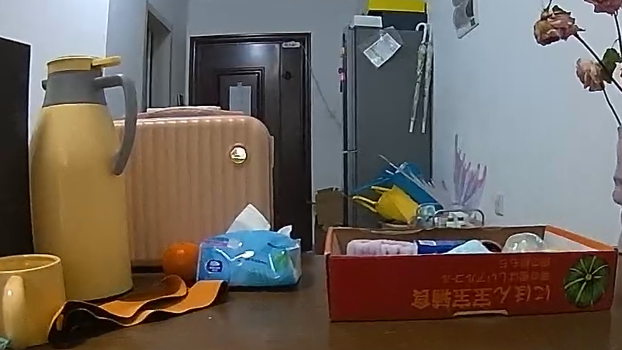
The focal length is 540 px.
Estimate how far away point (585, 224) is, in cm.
153.6
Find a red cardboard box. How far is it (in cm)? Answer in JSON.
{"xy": [470, 299], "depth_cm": 55.3}
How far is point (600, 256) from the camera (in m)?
0.551
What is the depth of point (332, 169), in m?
5.103
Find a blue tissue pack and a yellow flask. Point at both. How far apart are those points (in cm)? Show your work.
Blue tissue pack: at (250, 258), depth ≈ 68.3 cm
Yellow flask: at (81, 181), depth ≈ 58.8 cm
Difference in the image plane ≈ 22.0 cm
Depth difference = 68.3 − 58.8 = 9.5 cm
Distance = √(difference in the image plane² + depth difference²) = √(22.0² + 9.5²) = 24.0 cm
